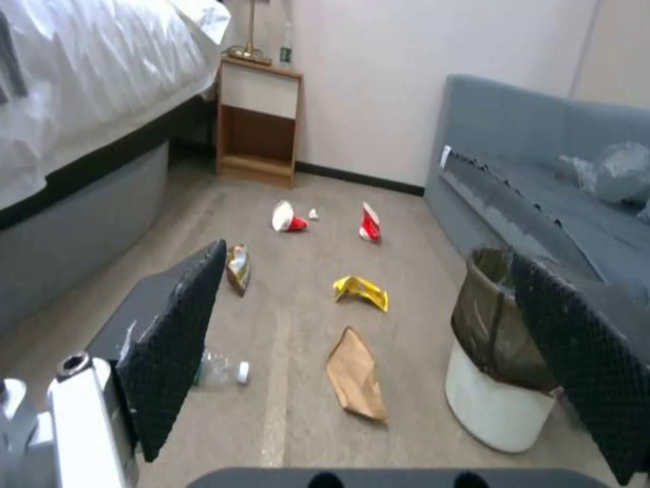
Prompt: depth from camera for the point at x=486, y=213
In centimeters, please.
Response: Roughly 119.1 cm.

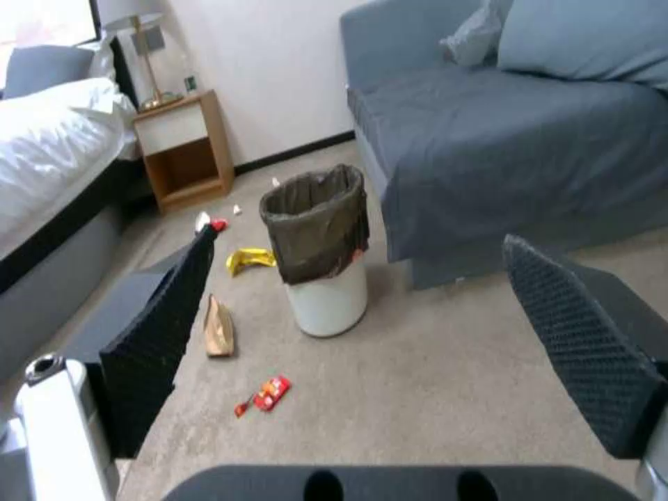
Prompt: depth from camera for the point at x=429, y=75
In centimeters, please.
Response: Roughly 140.6 cm.

